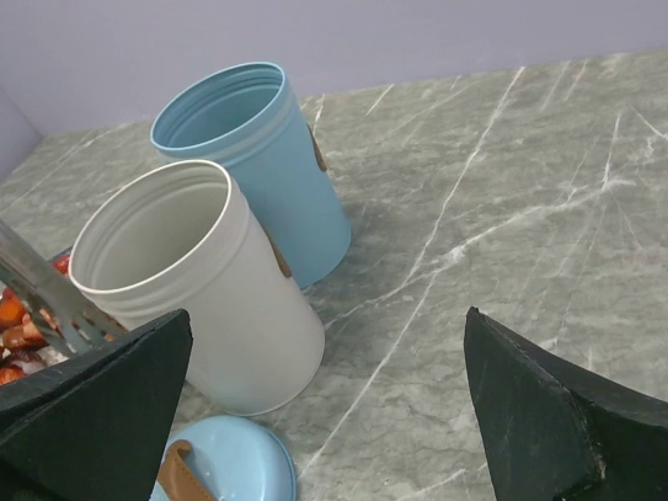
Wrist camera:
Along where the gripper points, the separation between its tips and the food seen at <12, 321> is 17.1 centimetres.
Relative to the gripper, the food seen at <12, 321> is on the left.
